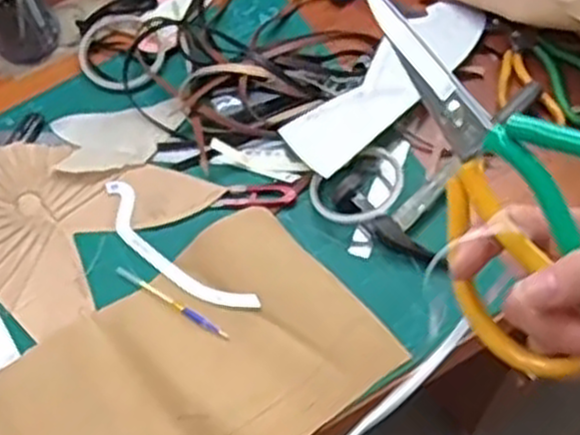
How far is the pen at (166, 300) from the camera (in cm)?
72.3
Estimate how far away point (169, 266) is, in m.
0.739
